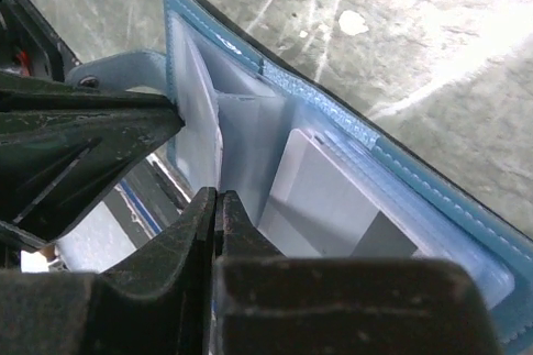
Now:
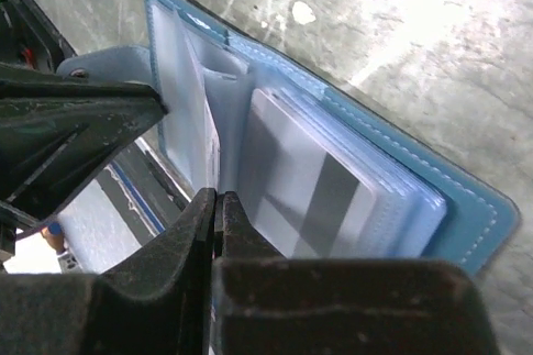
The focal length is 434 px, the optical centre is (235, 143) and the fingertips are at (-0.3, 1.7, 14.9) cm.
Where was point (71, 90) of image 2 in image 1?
[83, 102]
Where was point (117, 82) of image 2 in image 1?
[131, 92]
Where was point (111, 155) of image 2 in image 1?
[124, 171]
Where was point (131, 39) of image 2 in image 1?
[142, 44]
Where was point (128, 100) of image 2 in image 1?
[144, 112]
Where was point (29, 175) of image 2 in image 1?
[37, 194]
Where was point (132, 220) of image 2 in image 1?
[134, 232]
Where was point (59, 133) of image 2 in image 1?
[71, 148]
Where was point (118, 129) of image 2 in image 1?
[132, 143]
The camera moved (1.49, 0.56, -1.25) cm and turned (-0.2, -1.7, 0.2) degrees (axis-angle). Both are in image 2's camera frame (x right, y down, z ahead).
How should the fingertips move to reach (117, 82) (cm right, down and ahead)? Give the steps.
Same point in image 1: (131, 92)
Lens distortion: small
Corrected for the turn = (131, 92) rotated by (0.2, 1.7, -0.2) degrees = (144, 91)
Parallax in x = 144 - 117 = 27 px
Pixels from centre = 144 - 235 = -91 px
Depth = (focal length × move right - pixels from centre × move ahead) / parallax = (434 × 1.49 - (-91) × (-1.25)) / 27 = (646.66 - 113.75) / 27 = 532.91 / 27 = 19.7 cm
Right of the camera = (x - centre x) × depth / focal length = (117 - 235) × 19.7 / 434 = -5.4 cm
Down from the camera = (y - centre y) × depth / focal length = (82 - 143) × 19.7 / 434 = -2.8 cm
From the fingertips = (right, down, depth) - fingertips = (-5.4, -2.8, 19.7) - (-0.3, 1.7, 14.9) = (-5.1, -4.5, 4.8) cm
Between the fingers? no
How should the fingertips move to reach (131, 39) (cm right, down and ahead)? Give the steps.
Same point in image 1: (142, 44)
Lens distortion: small
Corrected for the turn = (142, 44) rotated by (0.2, 1.7, -0.2) degrees = (155, 43)
Parallax in x = 155 - 131 = 24 px
Pixels from centre = 155 - 235 = -80 px
Depth = (focal length × move right - pixels from centre × move ahead) / parallax = (434 × 1.49 - (-80) × (-1.25)) / 24 = (646.66 - 100) / 24 = 546.66 / 24 = 22.8 cm
Right of the camera = (x - centre x) × depth / focal length = (131 - 235) × 22.8 / 434 = -5.5 cm
Down from the camera = (y - centre y) × depth / focal length = (39 - 143) × 22.8 / 434 = -5.5 cm
From the fingertips = (right, down, depth) - fingertips = (-5.5, -5.5, 22.8) - (-0.3, 1.7, 14.9) = (-5.2, -7.2, 7.9) cm
Between the fingers? no
